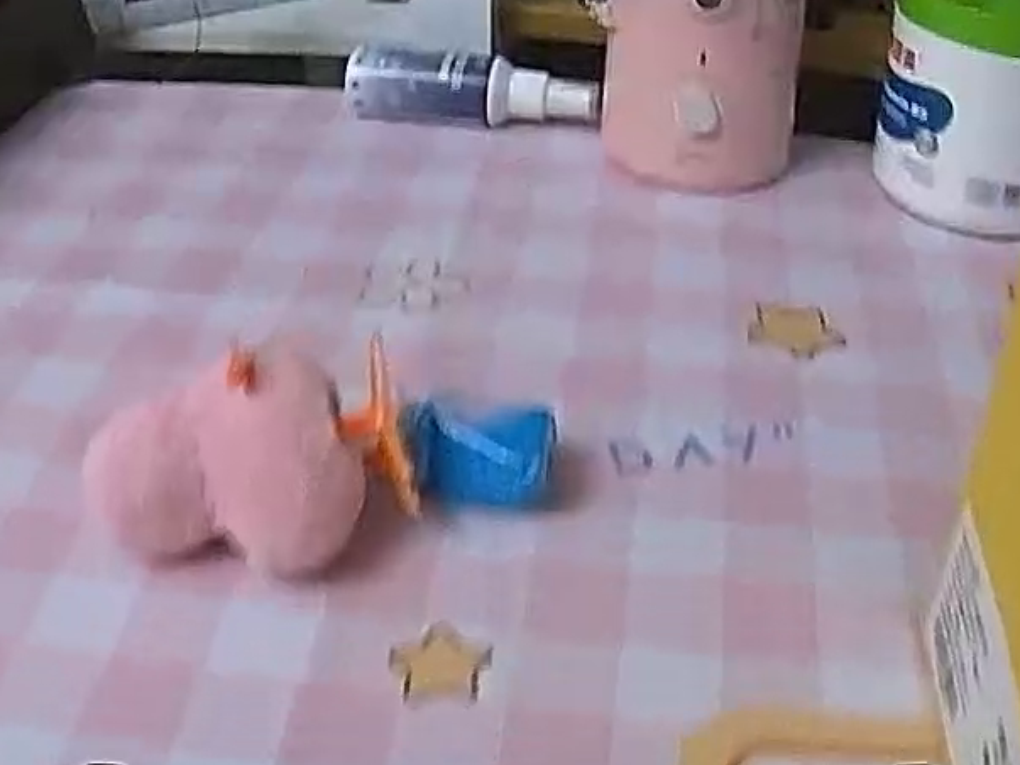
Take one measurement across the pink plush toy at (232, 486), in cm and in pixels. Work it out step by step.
Real span: about 5.7 cm
Opposite edges: (179, 389), (282, 577)
Span in the image = sqrt((282 - 179)^2 + (577 - 389)^2) = 214 px
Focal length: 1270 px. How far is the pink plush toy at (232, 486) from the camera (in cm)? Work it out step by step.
Distance from the camera = focal length * real span / span in the image = 1270 * 5.7 / 214 = 33.8 cm
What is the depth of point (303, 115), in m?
0.585
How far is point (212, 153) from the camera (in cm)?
55.3
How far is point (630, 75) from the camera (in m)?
0.512
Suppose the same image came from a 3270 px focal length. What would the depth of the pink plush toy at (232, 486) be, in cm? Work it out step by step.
Distance from the camera = focal length * real span / span in the image = 3270 * 5.7 / 214 = 87.1 cm
